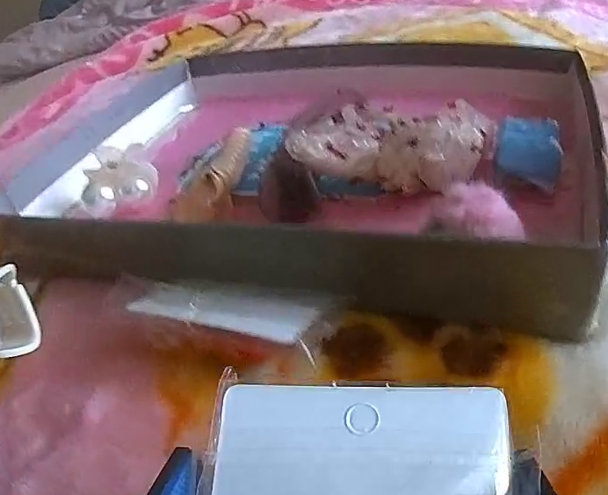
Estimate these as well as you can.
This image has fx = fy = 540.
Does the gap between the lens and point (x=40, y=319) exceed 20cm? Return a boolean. true
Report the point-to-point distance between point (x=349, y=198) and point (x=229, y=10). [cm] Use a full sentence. A string stretched from point (x=349, y=198) to point (x=229, y=10) would measure 53.5cm.
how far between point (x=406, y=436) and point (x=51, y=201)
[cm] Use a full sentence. Between point (x=406, y=436) and point (x=51, y=201), the distance is 28.5cm.
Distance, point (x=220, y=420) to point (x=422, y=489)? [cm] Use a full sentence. Going straight from point (x=220, y=420) to point (x=422, y=489) covers 4.7cm.
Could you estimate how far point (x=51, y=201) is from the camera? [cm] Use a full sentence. Seen from the camera, point (x=51, y=201) lies at a depth of 31.2cm.
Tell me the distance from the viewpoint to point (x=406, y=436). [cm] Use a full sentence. Point (x=406, y=436) sits 10.0cm from the camera.
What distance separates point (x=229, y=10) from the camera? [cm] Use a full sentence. The camera is separated from point (x=229, y=10) by 68.3cm.
